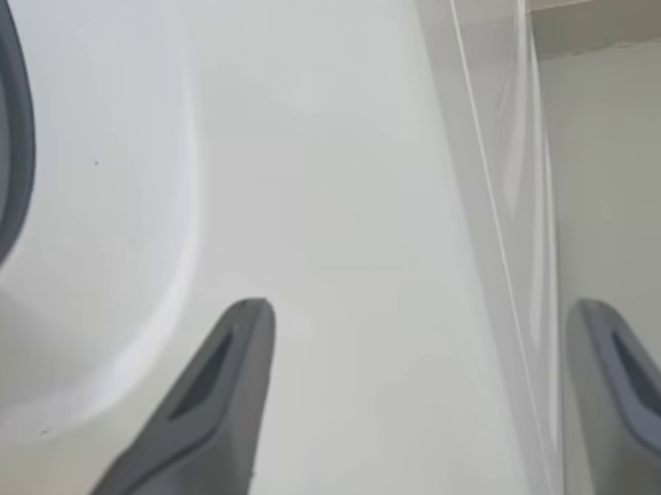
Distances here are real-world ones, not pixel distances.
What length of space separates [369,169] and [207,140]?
0.048 meters

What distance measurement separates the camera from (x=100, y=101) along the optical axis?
0.240 metres

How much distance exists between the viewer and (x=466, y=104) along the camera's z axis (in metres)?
0.221

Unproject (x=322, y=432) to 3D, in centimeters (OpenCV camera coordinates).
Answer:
(-0.2, 7.5, 30.5)

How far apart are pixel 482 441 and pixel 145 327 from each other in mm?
139

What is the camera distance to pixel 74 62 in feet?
0.760

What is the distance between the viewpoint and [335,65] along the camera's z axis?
0.622 ft

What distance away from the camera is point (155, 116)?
0.234 metres

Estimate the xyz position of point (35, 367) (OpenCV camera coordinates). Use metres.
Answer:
(-0.132, 0.054, 0.348)

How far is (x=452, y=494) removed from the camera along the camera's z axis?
319 millimetres

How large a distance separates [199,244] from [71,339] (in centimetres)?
11.4

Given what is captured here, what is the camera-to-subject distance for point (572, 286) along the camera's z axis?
607 mm

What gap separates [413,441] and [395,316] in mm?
73

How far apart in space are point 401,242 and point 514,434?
10.6cm

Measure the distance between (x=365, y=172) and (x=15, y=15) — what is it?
117 millimetres

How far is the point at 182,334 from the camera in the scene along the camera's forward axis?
10.89 inches

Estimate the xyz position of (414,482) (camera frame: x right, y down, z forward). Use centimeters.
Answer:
(3.7, 10.0, 31.8)

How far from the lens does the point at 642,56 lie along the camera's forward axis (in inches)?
32.33
